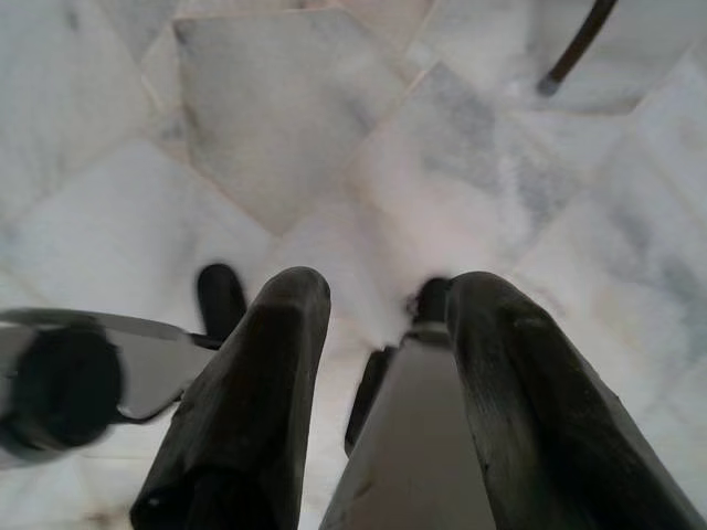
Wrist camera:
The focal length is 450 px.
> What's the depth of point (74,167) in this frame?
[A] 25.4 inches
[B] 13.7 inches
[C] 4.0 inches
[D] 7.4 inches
A
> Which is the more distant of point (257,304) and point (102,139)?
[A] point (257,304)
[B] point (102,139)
B
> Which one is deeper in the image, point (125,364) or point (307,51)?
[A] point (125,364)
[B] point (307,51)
B
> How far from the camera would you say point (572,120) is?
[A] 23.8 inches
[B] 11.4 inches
A
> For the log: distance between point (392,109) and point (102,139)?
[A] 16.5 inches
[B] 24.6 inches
A
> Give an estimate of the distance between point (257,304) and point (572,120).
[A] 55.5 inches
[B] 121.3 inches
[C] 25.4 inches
C
